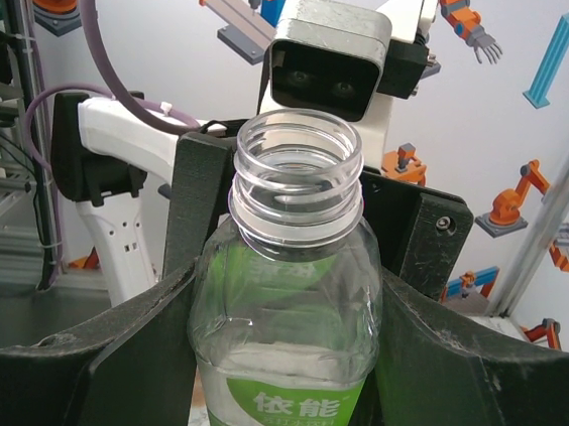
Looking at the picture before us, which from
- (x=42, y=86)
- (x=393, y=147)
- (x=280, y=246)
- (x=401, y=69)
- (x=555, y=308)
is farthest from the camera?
(x=555, y=308)

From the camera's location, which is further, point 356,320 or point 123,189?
point 123,189

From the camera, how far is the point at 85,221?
1.528 ft

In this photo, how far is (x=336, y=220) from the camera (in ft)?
0.342

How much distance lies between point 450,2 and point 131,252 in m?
0.623

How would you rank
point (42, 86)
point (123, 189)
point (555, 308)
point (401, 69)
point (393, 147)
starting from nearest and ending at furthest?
point (401, 69) → point (123, 189) → point (42, 86) → point (393, 147) → point (555, 308)

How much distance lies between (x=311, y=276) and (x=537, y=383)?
0.062m

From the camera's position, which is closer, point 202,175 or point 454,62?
point 202,175

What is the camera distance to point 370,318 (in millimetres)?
110

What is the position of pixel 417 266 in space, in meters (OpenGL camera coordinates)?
(0.052, -0.021, -0.154)

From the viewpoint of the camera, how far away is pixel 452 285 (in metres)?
0.941

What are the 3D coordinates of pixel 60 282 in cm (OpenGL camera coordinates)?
(-45.4, -14.1, -80.1)

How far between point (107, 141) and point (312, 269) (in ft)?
1.158

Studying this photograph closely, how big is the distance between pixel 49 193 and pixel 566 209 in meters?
1.021

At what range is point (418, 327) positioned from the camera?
0.088m

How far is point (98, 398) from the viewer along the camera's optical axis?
2.60 inches

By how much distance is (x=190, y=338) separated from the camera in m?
0.119

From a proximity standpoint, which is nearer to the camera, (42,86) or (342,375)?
(342,375)

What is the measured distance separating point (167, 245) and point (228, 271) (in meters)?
0.062

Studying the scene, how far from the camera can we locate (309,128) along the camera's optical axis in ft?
0.380

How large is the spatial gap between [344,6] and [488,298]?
1.000 meters

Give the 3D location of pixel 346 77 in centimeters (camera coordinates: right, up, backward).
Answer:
(2.4, 5.2, -15.1)

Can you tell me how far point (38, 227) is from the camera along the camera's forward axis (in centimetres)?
74.9
